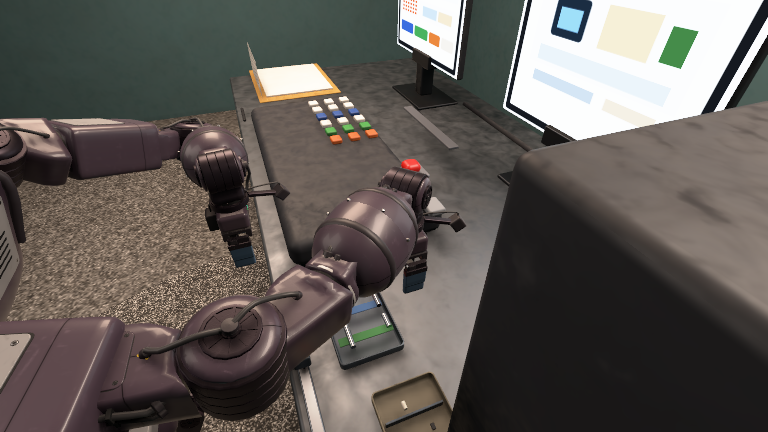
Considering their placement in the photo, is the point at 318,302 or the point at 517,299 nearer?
the point at 517,299

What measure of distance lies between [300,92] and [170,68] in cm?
216.7

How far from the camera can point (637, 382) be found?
0.713 ft

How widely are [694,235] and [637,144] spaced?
0.352 ft

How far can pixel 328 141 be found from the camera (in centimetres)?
136.0

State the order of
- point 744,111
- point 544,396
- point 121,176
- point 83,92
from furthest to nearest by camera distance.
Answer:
point 83,92 > point 121,176 > point 744,111 > point 544,396

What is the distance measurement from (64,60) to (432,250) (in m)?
3.69

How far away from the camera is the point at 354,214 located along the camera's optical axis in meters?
0.47

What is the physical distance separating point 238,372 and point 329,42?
3.92 metres

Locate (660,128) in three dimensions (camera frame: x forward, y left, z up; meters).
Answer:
(0.303, -0.224, 0.071)

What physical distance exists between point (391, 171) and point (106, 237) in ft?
7.74

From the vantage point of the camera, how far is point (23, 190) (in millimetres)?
2630

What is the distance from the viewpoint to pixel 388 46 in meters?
3.98

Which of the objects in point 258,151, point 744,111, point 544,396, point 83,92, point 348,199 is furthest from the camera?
point 83,92

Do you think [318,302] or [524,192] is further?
[318,302]

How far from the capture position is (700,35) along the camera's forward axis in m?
0.74

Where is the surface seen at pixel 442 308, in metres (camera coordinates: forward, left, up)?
(0.876, -0.137, -0.217)

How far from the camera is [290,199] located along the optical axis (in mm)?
1073

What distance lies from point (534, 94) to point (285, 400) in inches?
57.02

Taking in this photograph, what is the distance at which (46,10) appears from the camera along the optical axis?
2.86 m

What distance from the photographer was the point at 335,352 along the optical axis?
30.89 inches

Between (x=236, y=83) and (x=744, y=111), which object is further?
(x=236, y=83)

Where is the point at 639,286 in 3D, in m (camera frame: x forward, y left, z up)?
(0.202, -0.138, -0.038)
